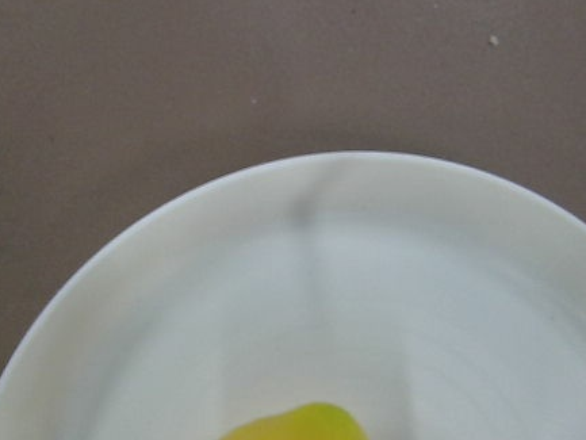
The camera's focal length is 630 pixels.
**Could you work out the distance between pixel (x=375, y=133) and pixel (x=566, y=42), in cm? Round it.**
6 centimetres.

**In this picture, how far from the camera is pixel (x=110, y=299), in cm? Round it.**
15 centimetres.

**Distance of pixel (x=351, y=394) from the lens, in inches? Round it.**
6 inches.

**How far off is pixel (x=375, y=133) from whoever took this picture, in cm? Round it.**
17 centimetres.

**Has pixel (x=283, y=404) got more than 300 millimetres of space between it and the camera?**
No.

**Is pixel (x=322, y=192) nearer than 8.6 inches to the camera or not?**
Yes.

